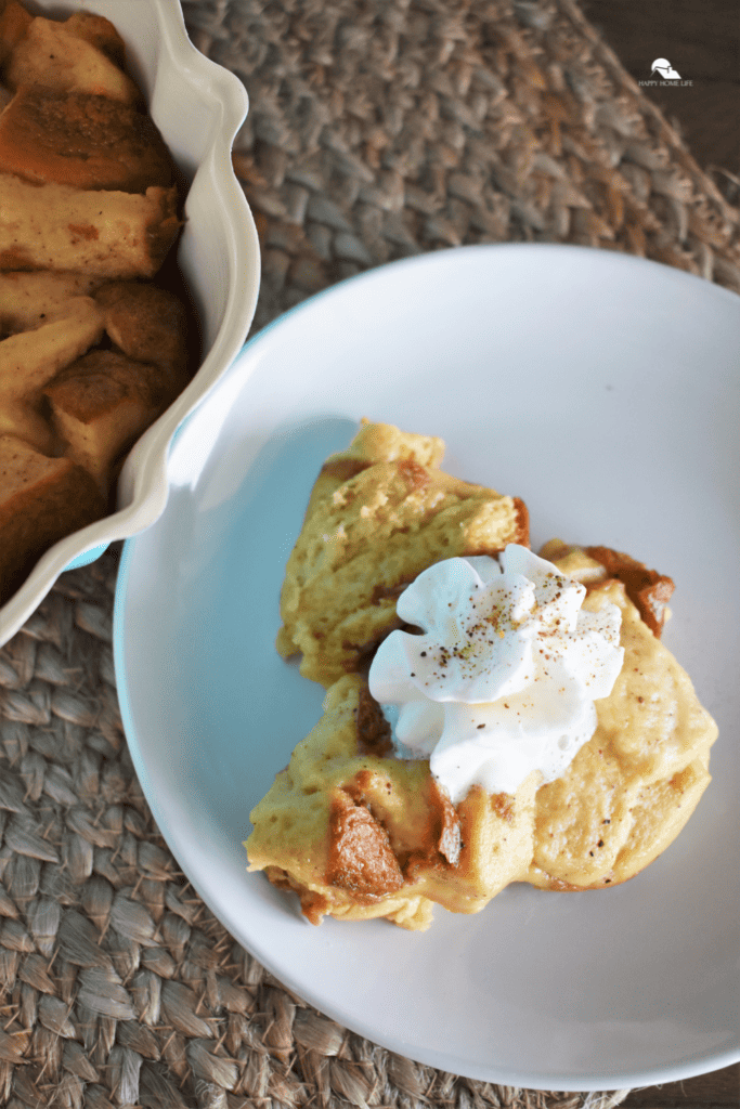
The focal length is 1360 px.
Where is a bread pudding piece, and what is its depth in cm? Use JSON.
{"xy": [503, 836], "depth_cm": 34.4}
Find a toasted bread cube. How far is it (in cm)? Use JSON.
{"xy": [102, 409], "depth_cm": 29.7}
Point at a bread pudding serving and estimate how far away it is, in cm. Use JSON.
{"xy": [468, 702], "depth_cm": 34.1}
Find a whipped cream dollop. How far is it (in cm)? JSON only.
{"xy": [496, 670], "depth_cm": 33.8}
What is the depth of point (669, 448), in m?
0.41
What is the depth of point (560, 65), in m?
0.44
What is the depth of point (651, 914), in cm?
38.0
